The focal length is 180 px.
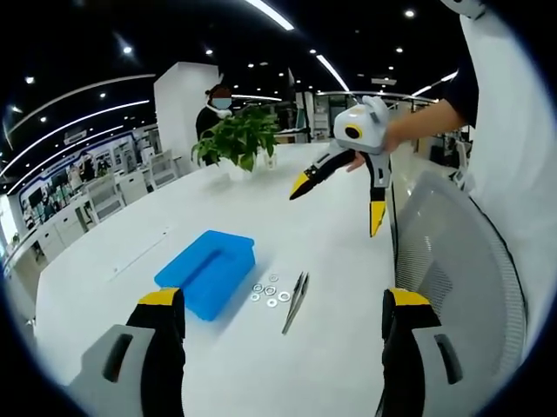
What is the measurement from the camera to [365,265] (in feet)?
0.987

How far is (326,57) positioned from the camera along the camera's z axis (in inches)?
121.84

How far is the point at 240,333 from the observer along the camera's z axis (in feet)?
0.692

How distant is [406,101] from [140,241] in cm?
665.2

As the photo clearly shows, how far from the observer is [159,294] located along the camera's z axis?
0.269 ft

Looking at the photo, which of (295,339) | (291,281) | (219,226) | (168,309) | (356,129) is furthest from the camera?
(219,226)

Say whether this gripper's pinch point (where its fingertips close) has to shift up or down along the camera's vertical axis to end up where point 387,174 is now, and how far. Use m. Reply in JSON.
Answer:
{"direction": "up", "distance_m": 0.112}

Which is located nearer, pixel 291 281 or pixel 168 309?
pixel 168 309

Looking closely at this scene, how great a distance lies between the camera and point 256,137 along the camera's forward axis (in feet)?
2.282

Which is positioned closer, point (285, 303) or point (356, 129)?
point (356, 129)

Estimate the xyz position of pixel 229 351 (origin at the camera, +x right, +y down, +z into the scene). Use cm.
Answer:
(-7.0, 18.8, 18.3)

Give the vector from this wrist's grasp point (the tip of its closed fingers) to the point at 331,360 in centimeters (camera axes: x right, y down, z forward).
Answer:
(5.6, 12.5, 4.7)

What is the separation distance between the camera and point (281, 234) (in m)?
0.425

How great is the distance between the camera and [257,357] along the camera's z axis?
0.176 m

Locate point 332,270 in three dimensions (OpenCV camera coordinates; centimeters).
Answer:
(8.8, 10.8, 30.4)

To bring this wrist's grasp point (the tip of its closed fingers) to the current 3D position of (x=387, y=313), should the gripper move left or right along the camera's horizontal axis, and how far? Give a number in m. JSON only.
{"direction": "right", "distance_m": 0.054}

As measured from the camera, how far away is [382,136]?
0.729ft

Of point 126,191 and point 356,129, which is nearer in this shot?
point 356,129

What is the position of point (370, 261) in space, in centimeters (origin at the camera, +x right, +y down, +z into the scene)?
(16.5, 9.8, 30.7)

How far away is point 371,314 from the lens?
0.688ft

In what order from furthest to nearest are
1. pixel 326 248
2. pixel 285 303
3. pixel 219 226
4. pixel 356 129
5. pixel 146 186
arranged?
pixel 146 186 → pixel 219 226 → pixel 326 248 → pixel 285 303 → pixel 356 129

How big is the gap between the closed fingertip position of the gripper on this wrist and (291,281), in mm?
190

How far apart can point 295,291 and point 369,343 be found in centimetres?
14.4

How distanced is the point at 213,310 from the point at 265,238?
213 millimetres

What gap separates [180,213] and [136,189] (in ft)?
7.041

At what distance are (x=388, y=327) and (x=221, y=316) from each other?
24.8 cm

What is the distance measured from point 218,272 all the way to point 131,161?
338.5 centimetres
